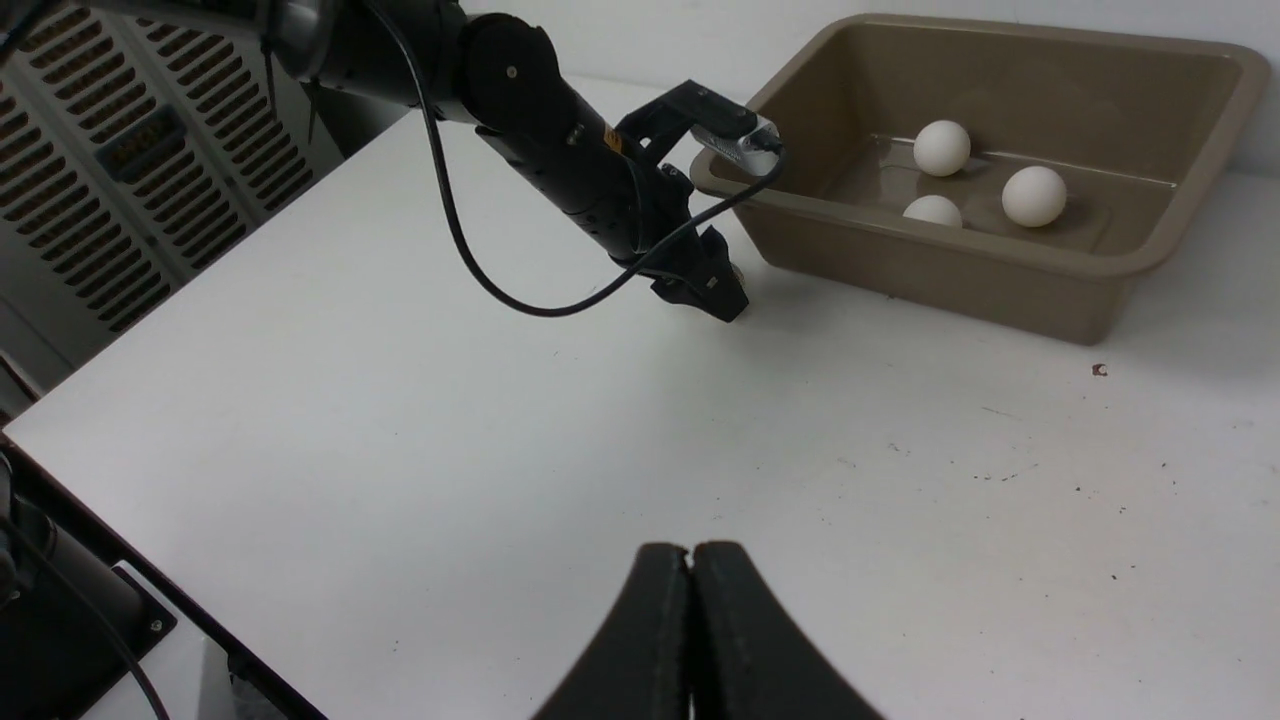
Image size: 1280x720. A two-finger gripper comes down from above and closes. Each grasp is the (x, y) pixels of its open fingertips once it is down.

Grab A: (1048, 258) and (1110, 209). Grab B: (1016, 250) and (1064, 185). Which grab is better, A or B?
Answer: B

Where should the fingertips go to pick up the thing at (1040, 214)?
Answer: [[983, 198], [1085, 232]]

